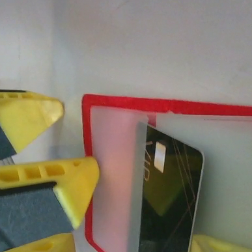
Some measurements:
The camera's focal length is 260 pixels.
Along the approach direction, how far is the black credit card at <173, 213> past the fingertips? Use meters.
Around 0.023 m to go.
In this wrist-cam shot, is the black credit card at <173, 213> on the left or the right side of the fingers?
right
